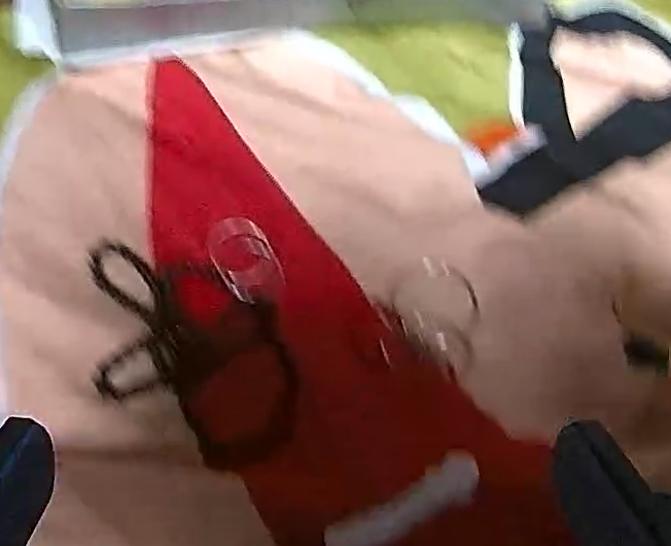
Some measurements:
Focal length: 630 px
### Please tell me the depth of the spot at pixel (26, 344) as seen from the camera. Answer in a sentence.
I'd estimate 9.6 inches.

### In three-dimensional space, how far apart are the spot at pixel (303, 525) and the spot at pixel (617, 104)? Tell me briefly.
About 14.0 inches, straight-line.

### What's the distance between the spot at pixel (250, 237) and the spot at pixel (565, 213)? Tell me briefly.
Best guess: 7.4 inches.

### Find the distance between the spot at pixel (186, 166) and the camera. Answer in a sentence.
I'd say 12.4 inches.

### Which is the more faraway one, the spot at pixel (617, 104) or the spot at pixel (303, 525)? Answer in a sentence.
My answer is the spot at pixel (617, 104).

### Is the spot at pixel (250, 237) less than 8 inches out from the lens? Yes or no?
no

### camera to the spot at pixel (565, 213) distance pls
Tell me briefly.
14.3 inches.

